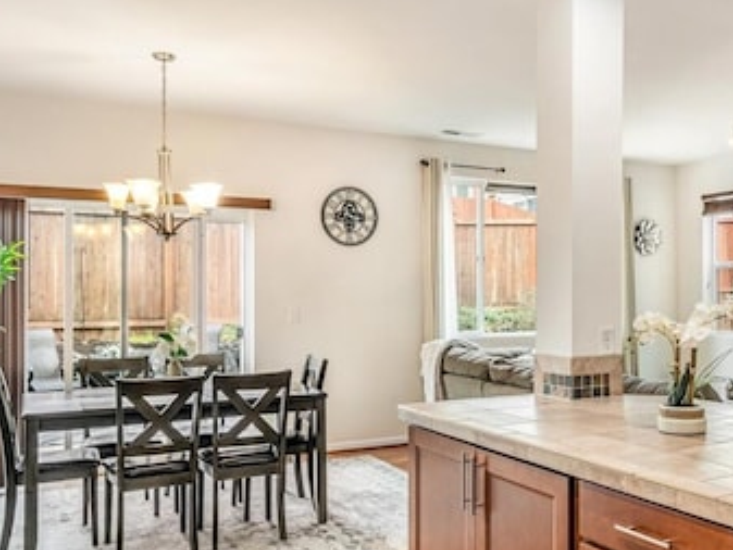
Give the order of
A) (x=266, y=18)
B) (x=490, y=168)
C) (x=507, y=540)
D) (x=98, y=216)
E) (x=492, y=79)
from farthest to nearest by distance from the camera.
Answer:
(x=490, y=168) > (x=98, y=216) > (x=492, y=79) > (x=266, y=18) > (x=507, y=540)

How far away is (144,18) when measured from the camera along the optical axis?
4151 mm

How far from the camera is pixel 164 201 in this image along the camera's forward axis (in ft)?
16.9

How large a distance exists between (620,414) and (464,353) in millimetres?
3471

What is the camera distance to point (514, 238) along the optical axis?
7396 mm

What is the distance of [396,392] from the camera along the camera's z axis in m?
6.80

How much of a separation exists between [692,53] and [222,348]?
410cm

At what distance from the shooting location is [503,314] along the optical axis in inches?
287

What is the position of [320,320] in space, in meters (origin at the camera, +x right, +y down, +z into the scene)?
(-0.37, 0.40, 6.59)

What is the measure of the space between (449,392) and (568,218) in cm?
339

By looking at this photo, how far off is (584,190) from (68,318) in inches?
166

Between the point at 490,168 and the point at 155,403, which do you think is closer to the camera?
the point at 155,403

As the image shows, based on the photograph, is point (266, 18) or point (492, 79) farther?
point (492, 79)

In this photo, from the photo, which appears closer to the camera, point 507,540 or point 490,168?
point 507,540

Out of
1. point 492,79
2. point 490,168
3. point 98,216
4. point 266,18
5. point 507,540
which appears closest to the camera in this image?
point 507,540

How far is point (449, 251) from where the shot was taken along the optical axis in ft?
22.8

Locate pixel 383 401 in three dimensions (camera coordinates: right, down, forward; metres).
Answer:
(0.17, 1.12, 6.76)

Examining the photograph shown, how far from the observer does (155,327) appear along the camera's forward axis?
6.11 m

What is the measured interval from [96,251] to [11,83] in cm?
124

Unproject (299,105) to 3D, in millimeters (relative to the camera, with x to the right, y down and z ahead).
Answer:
(-475, -1249, 5878)

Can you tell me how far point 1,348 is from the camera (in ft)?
18.4

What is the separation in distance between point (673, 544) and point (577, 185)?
1.68 meters

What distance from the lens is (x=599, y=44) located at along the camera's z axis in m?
3.07
